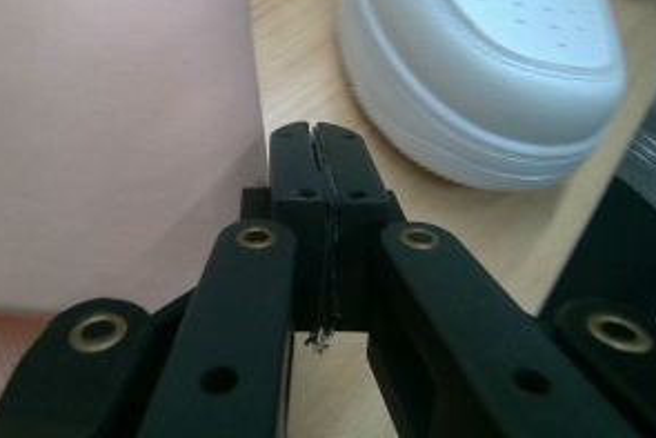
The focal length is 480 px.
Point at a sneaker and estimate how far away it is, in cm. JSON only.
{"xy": [485, 61], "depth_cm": 14.5}
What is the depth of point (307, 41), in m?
0.21
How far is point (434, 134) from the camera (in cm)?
16.0
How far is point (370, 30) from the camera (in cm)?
18.0
